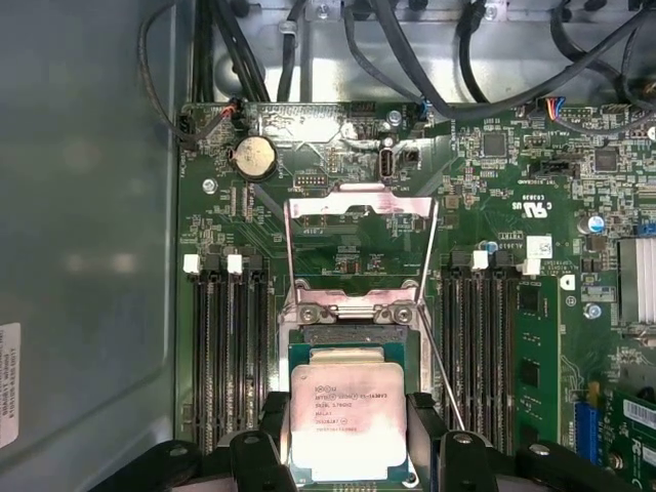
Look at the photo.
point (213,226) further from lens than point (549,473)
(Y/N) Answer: Y
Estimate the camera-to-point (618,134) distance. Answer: I'd say 209 millimetres.
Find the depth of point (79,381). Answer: 130 millimetres.
